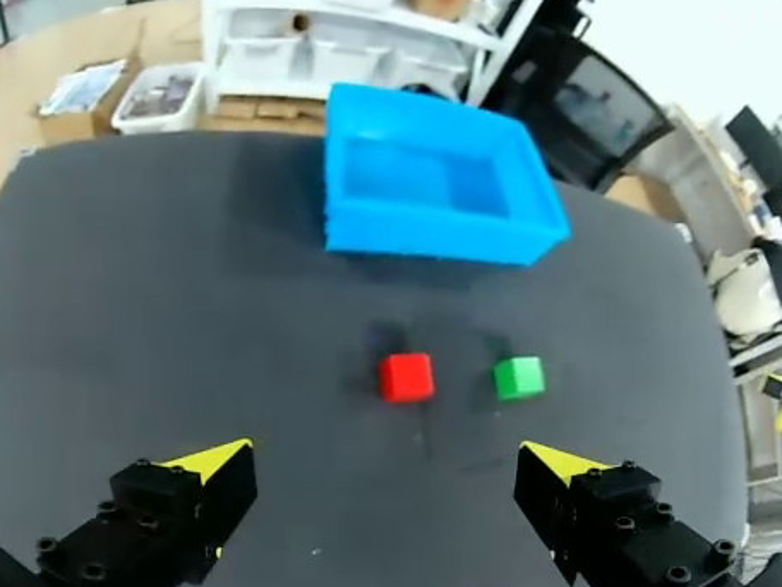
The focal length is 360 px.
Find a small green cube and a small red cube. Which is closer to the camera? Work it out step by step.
Small green cube: pixel (520, 378), depth ≈ 28.4 cm
Small red cube: pixel (407, 373), depth ≈ 25.7 cm
Comparison: 25.7 < 28.4
Closer to the camera: small red cube
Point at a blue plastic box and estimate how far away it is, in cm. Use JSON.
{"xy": [429, 175], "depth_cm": 38.1}
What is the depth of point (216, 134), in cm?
32.6
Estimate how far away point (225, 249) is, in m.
0.281
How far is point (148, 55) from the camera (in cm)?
116.2
